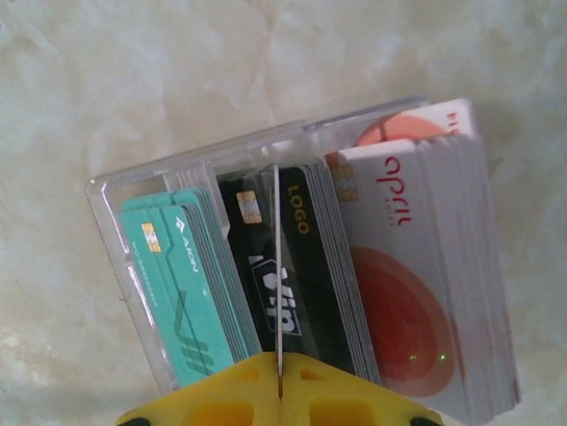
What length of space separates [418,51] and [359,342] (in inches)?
5.11

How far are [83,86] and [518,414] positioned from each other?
0.886 feet

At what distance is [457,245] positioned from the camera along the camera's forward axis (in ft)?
0.36

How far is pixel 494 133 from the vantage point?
0.641ft

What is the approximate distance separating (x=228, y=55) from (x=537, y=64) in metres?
0.14

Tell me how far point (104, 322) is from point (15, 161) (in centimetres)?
7.5

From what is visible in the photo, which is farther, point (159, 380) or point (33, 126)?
point (159, 380)

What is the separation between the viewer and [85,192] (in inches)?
6.51

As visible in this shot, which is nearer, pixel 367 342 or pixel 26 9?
pixel 367 342

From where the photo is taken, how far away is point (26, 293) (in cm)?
16.7

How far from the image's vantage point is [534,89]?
0.643 feet

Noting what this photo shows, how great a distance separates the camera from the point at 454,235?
0.11 metres

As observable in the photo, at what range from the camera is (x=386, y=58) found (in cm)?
18.1

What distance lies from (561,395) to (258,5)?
255 millimetres

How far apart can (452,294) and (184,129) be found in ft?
0.39

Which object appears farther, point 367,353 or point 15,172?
point 15,172

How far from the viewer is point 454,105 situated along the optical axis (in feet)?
0.36

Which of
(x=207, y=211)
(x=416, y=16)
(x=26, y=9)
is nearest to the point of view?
(x=207, y=211)

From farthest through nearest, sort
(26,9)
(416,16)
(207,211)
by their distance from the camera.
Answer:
1. (416,16)
2. (26,9)
3. (207,211)

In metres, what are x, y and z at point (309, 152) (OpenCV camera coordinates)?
(0.008, -0.018, 0.125)

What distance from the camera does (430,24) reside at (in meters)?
0.18

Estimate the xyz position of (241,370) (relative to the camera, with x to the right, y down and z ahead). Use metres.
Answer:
(-0.008, 0.031, 0.080)

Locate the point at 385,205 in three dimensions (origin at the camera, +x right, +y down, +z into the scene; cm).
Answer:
(2.9, -0.2, 11.7)
